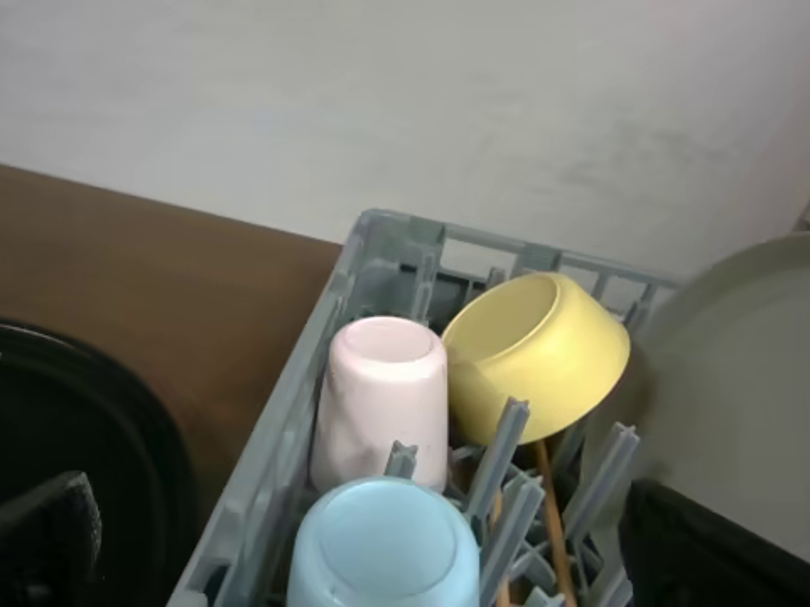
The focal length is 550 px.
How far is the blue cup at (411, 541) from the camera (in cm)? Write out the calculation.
True span: about 5.6 cm
Edge pixels: (296, 541), (475, 541)
Span in pixels = 475 - 296 = 179 px
Depth = focal length * true span / span in pixels = 550 * 5.6 / 179 = 17.2 cm
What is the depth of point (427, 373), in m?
0.257
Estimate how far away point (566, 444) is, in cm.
34.1
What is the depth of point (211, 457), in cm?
32.5
